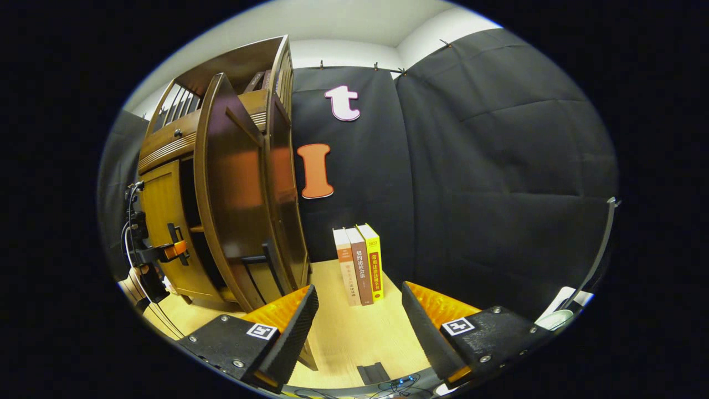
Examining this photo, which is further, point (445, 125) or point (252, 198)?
point (445, 125)

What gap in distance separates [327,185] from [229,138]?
80.0 centimetres

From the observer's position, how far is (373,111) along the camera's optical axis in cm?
98.1

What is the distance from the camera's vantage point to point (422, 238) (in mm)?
1047

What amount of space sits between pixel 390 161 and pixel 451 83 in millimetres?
667

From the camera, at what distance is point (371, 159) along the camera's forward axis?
39.45 inches

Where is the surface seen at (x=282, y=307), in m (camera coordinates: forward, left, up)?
(0.097, 0.051, -0.082)

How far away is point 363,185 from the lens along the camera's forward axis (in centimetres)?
100.2

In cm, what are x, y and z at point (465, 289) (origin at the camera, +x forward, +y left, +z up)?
(70.2, -57.9, -51.5)

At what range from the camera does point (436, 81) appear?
72.1 cm

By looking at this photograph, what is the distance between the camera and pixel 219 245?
0.109m

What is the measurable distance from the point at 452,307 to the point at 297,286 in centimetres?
46.7

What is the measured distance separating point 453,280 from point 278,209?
37.73 inches

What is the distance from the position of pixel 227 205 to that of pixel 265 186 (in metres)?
0.238

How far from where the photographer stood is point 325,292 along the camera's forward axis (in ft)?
2.067

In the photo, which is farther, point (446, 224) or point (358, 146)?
point (358, 146)

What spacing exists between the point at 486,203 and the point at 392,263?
2.370 ft

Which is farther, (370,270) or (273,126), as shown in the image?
(370,270)

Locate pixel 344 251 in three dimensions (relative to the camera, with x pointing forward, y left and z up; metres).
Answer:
(0.487, 0.032, -0.154)

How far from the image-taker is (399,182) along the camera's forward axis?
3.449ft

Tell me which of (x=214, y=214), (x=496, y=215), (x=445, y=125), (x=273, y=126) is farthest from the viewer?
(x=445, y=125)

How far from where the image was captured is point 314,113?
0.881m

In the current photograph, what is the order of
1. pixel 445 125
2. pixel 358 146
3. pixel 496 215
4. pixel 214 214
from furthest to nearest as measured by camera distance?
1. pixel 358 146
2. pixel 445 125
3. pixel 496 215
4. pixel 214 214
